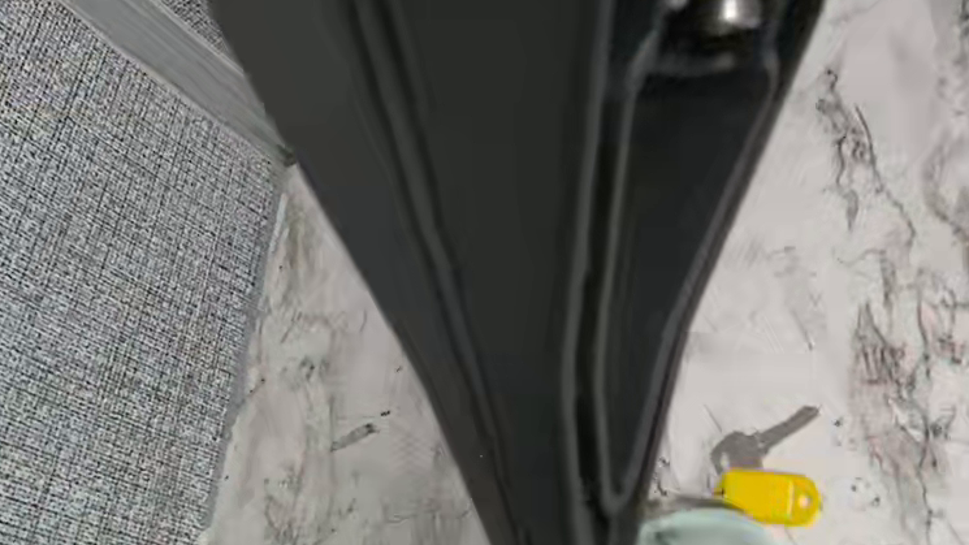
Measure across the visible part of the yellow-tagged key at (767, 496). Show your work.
True span ~ 4.5 cm
Edge pixels: (717, 489), (820, 504)
Span in the image = sqrt((820 - 717)**2 + (504 - 489)**2) = 104 px
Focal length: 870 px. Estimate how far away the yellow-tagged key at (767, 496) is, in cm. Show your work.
Distance from the camera = focal length * true span / span in the image = 870 * 4.5 / 104 = 37.6 cm
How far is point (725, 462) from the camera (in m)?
0.42
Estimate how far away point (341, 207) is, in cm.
8.9
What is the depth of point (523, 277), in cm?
8.2
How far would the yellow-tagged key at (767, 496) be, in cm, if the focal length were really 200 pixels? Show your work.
Distance from the camera = focal length * true span / span in the image = 200 * 4.5 / 104 = 8.7 cm
